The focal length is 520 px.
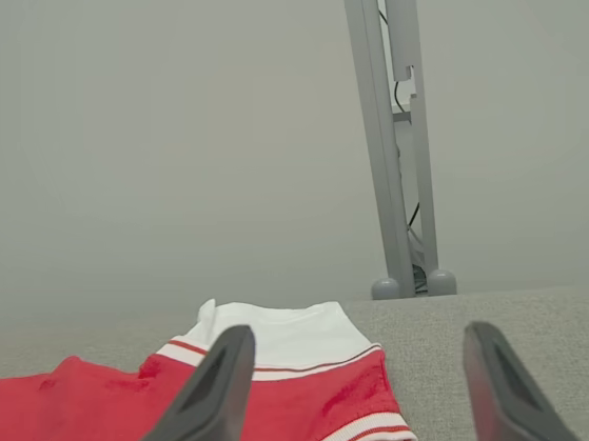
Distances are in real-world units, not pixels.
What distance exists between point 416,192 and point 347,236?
0.355ft

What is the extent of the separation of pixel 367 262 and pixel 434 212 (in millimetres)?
113

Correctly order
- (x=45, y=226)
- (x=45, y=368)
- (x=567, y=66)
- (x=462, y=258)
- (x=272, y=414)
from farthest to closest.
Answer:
(x=45, y=226) → (x=462, y=258) → (x=567, y=66) → (x=45, y=368) → (x=272, y=414)

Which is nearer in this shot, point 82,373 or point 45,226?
point 82,373

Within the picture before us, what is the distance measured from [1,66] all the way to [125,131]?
0.169 m

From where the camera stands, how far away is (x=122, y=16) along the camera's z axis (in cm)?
66.5

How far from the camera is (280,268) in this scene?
72.8cm

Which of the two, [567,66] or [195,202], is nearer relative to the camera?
[567,66]

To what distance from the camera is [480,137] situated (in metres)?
0.617

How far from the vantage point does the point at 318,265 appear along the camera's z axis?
715 mm

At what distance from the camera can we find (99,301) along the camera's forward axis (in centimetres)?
80.6

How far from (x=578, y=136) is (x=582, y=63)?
0.079m

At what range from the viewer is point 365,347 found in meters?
0.325

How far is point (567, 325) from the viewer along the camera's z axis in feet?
1.039

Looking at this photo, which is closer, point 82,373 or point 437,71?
point 82,373

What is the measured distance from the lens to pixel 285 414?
0.904 ft

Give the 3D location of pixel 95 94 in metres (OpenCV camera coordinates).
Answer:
(-0.247, -0.154, 0.703)

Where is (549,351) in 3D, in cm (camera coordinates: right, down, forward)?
(15.5, 7.9, 29.5)

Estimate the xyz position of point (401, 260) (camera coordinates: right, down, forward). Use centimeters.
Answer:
(14.4, 5.4, 69.2)

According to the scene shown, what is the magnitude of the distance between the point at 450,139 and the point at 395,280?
0.200m

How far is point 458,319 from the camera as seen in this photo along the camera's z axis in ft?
1.161

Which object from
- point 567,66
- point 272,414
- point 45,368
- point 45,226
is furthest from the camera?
point 45,226

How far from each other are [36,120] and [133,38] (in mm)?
178
